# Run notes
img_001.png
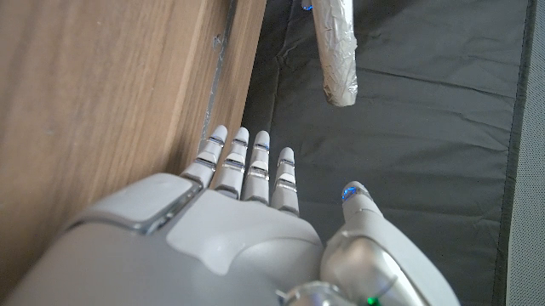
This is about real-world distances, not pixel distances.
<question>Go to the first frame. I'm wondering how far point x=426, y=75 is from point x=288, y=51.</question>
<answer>421 mm</answer>
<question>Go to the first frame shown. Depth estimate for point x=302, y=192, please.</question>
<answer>515 mm</answer>
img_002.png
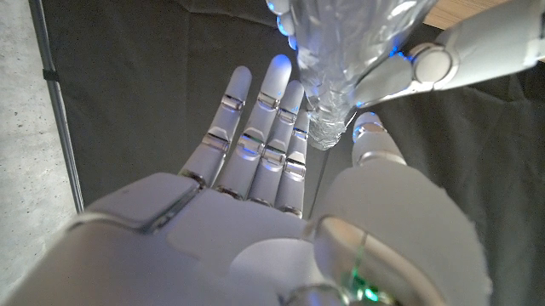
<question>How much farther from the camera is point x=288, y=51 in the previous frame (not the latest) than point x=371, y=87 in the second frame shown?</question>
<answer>487 mm</answer>
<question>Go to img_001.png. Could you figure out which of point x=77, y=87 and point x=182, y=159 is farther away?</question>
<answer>point x=182, y=159</answer>
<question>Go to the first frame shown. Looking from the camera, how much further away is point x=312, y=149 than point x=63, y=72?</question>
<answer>449 mm</answer>
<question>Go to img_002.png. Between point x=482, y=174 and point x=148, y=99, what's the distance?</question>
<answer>900 mm</answer>
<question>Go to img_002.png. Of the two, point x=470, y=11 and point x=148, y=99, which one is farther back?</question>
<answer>point x=148, y=99</answer>
